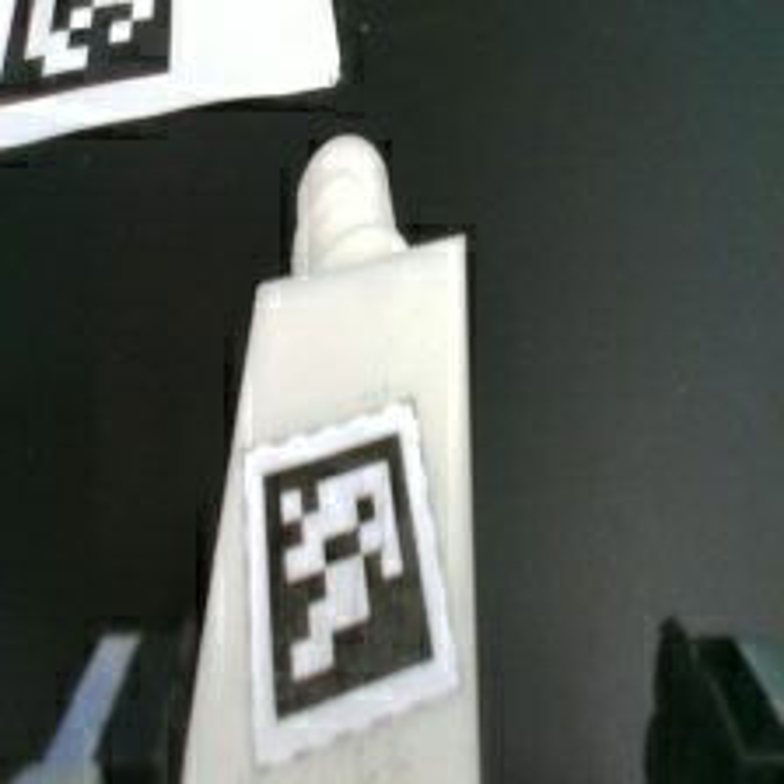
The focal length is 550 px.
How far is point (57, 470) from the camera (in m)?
0.117
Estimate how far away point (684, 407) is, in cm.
12.8
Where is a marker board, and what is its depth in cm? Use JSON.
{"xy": [141, 64], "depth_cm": 16.5}
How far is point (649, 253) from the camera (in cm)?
14.5
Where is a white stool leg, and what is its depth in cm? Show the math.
Pixel: (351, 456)
Edge pixels: (232, 460), (470, 460)
Apparent size = 470 − 232 = 238 px
True size ≈ 3.4 cm
Distance = focal length × true size / apparent size = 550 × 3.4 / 238 = 7.9 cm
